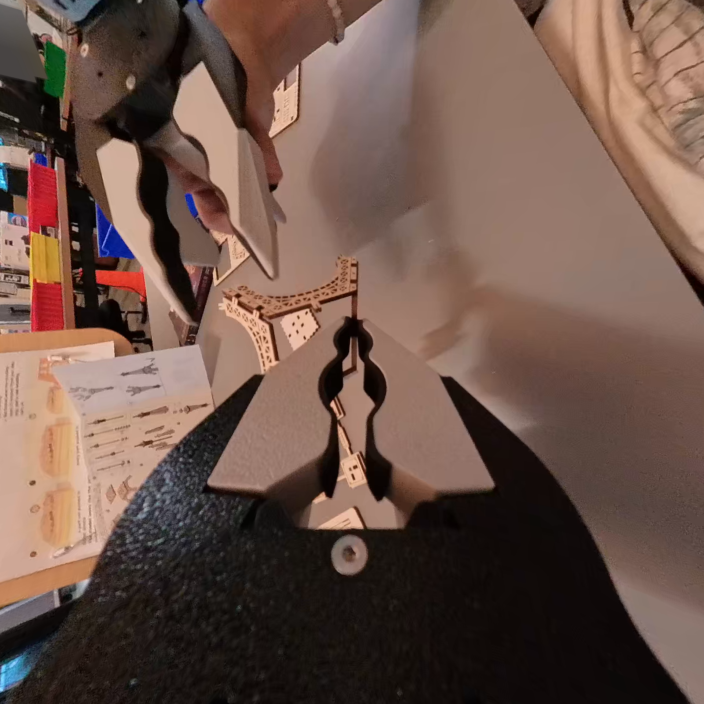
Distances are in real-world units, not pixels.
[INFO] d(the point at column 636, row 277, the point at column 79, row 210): 97 in.
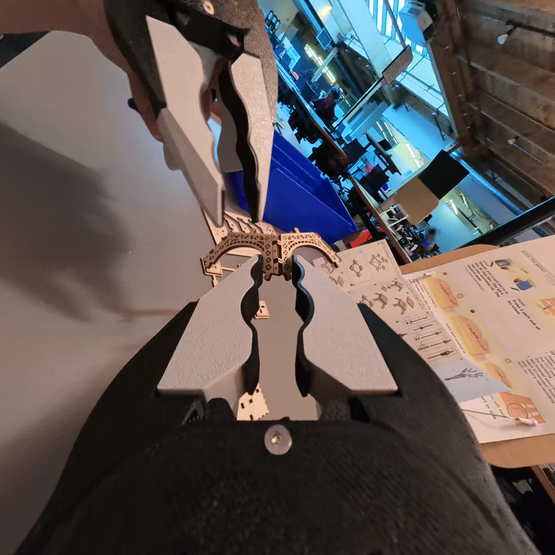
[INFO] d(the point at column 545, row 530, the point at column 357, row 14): 292 in.
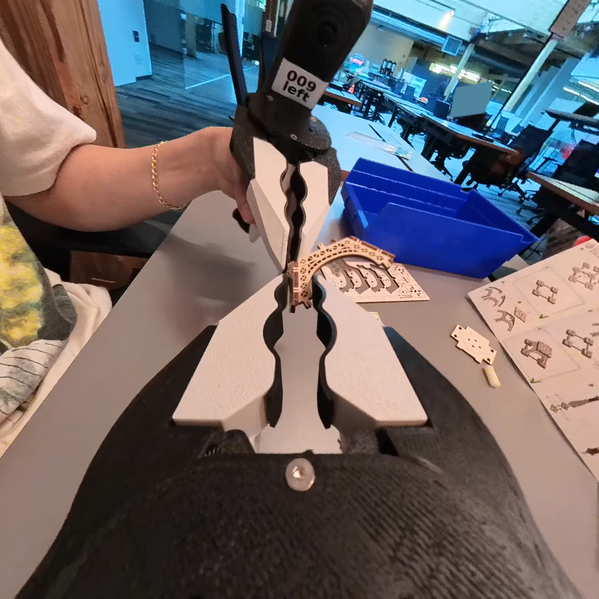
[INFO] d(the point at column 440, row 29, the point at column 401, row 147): 234 in.
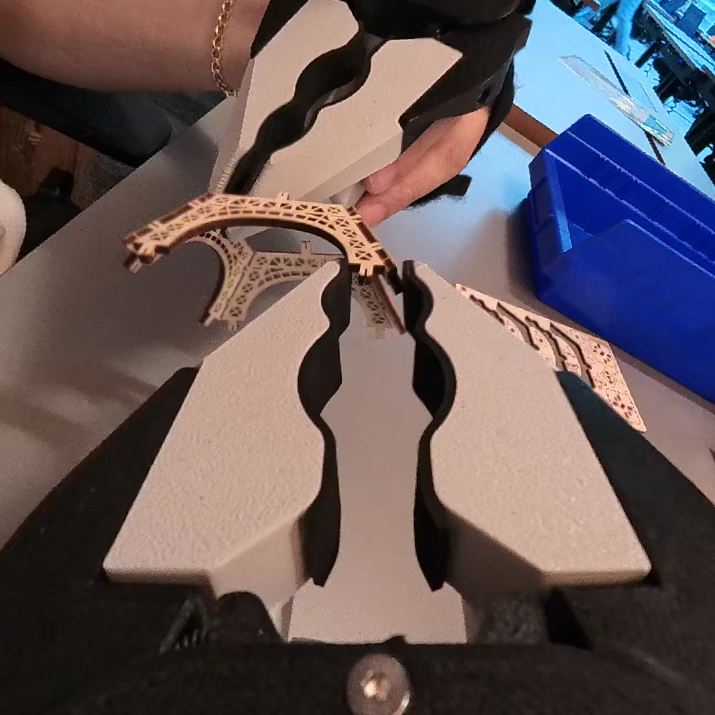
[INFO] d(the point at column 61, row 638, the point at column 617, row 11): 195 in.
